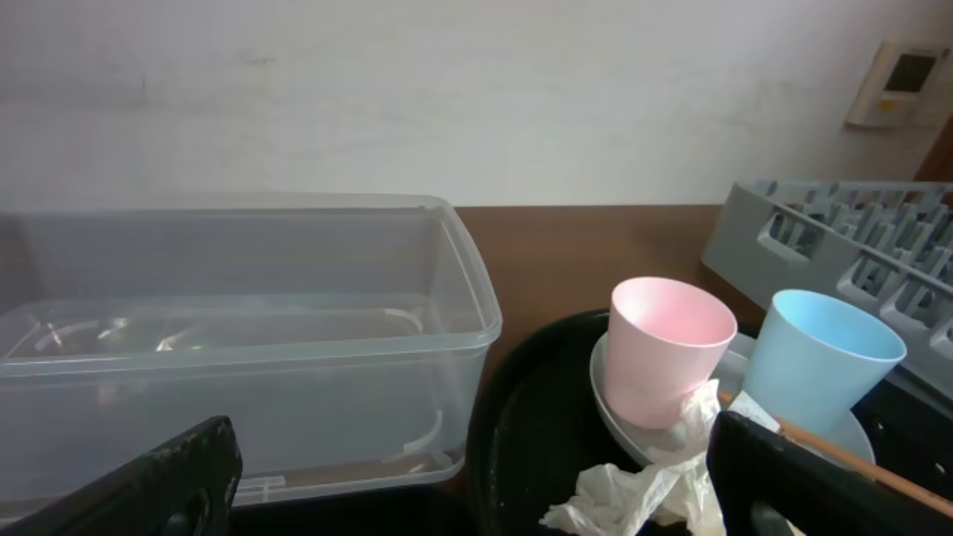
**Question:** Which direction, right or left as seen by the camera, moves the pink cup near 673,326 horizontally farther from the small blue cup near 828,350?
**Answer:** Left.

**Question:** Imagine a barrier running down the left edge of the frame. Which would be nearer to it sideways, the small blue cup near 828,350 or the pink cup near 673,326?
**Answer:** The pink cup.

